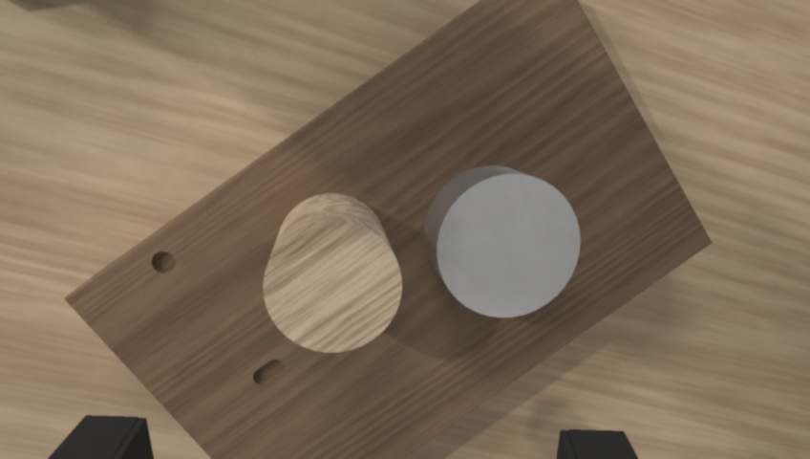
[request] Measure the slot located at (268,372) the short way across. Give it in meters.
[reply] 0.007
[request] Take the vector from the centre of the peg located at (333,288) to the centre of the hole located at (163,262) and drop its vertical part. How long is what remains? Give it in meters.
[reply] 0.057
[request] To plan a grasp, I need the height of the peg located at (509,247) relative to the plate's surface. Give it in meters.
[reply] 0.025
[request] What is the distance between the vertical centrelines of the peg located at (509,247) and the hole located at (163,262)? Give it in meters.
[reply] 0.114
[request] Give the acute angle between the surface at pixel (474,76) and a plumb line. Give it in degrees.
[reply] 90
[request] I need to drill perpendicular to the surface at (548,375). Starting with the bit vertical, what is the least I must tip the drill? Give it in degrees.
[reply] 0
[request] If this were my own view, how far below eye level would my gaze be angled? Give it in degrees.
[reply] 76
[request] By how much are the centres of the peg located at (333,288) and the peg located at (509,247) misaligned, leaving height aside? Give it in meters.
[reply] 0.057
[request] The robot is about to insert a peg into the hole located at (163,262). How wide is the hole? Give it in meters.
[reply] 0.008
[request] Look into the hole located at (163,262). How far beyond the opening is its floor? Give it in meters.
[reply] 0.003
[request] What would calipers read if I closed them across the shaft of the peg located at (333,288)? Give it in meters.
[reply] 0.038
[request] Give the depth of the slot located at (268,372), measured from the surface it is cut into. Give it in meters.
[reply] 0.003
